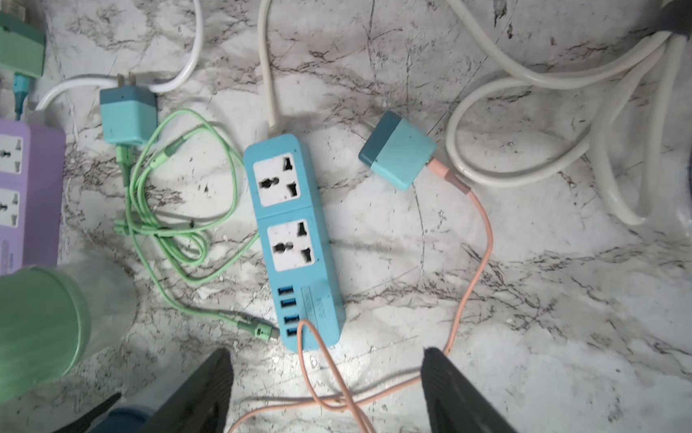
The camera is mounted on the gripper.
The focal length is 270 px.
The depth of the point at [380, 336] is 23.8cm.
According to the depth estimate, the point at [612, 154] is 21.1cm from the camera.
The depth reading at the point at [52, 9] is 26.5cm.
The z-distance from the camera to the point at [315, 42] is 23.2cm.
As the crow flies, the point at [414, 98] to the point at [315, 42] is 9.7cm.
